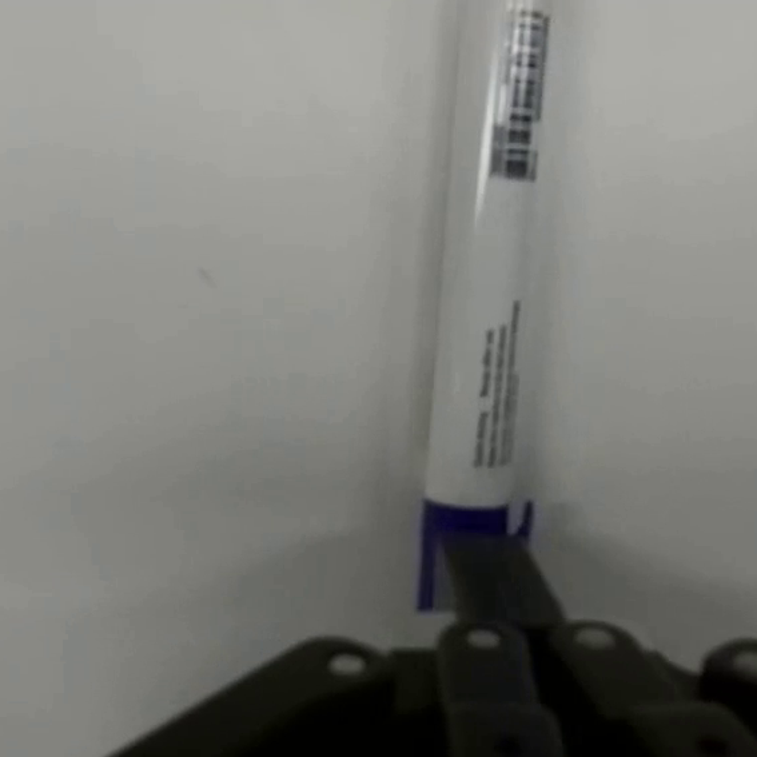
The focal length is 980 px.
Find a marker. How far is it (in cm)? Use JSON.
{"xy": [483, 334], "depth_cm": 17.4}
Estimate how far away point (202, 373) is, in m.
0.184
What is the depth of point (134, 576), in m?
0.193
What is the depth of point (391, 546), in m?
0.190
